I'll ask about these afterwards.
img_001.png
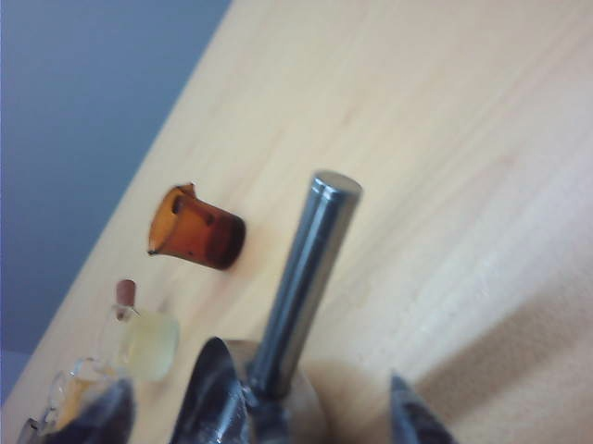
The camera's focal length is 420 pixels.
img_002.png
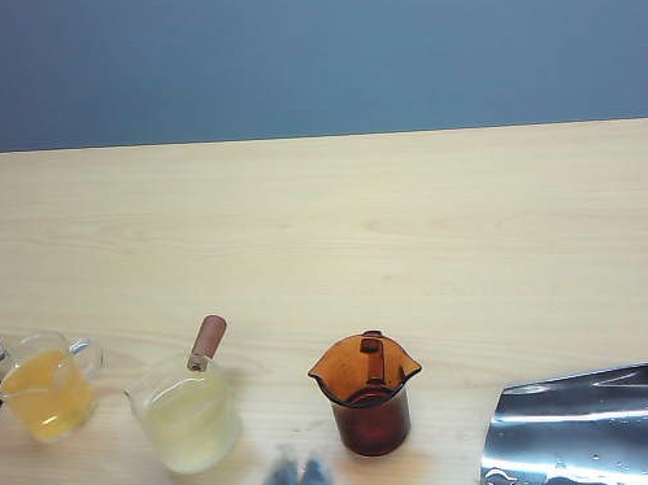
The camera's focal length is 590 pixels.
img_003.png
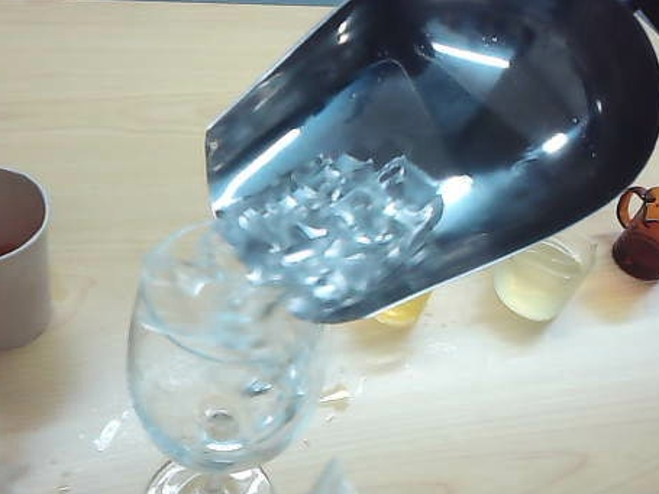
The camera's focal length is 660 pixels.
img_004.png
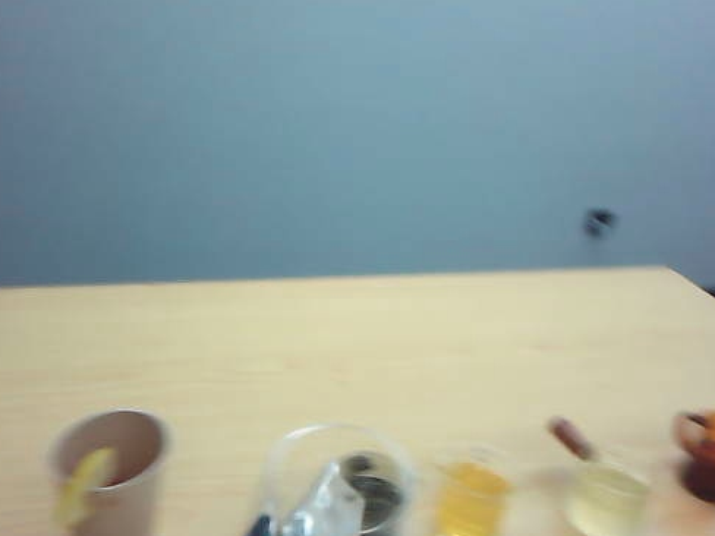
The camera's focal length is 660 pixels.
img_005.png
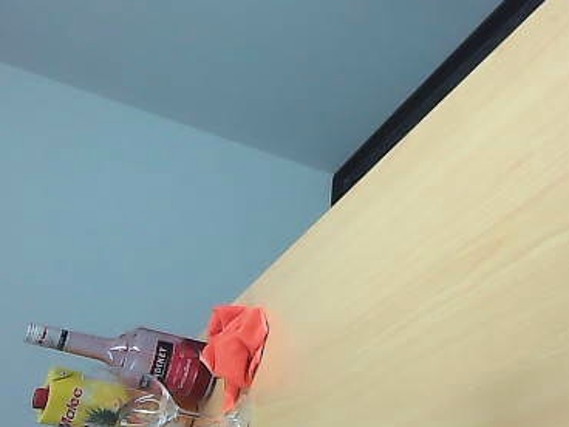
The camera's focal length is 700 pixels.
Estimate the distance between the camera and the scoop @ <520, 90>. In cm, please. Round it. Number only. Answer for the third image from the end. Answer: 26
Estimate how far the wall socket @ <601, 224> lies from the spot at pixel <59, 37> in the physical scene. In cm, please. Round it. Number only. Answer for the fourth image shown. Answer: 182
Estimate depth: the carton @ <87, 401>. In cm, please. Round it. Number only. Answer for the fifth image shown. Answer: 105
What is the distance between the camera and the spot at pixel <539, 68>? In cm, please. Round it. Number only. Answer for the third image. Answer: 26
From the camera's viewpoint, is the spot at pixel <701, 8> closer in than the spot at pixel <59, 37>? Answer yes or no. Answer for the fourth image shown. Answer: No.
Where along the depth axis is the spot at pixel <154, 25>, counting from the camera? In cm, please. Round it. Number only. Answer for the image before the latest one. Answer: 160
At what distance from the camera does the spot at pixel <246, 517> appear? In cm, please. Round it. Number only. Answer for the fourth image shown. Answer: 51
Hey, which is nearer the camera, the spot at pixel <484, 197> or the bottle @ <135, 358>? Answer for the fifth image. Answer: spot at pixel <484, 197>
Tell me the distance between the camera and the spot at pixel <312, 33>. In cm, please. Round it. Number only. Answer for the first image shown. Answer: 39
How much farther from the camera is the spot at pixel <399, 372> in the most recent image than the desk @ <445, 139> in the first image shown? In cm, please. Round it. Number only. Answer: 39
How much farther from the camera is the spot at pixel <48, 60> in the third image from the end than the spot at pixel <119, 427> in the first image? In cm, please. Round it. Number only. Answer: 53
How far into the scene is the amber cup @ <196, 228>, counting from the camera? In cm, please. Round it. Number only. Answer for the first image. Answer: 33
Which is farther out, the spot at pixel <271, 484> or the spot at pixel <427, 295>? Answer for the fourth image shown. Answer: spot at pixel <427, 295>
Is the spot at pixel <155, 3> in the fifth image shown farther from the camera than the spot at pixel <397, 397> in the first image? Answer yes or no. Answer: Yes.
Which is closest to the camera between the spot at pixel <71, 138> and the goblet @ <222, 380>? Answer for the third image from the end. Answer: goblet @ <222, 380>
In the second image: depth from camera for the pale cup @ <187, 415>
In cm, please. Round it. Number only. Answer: 39
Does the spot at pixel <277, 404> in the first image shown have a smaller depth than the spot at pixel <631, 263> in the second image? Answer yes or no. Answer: Yes.
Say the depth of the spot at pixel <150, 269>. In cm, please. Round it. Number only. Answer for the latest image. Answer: 233
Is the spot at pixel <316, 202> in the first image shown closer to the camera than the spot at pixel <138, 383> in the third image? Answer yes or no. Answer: Yes.
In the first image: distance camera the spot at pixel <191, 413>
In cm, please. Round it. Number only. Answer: 25
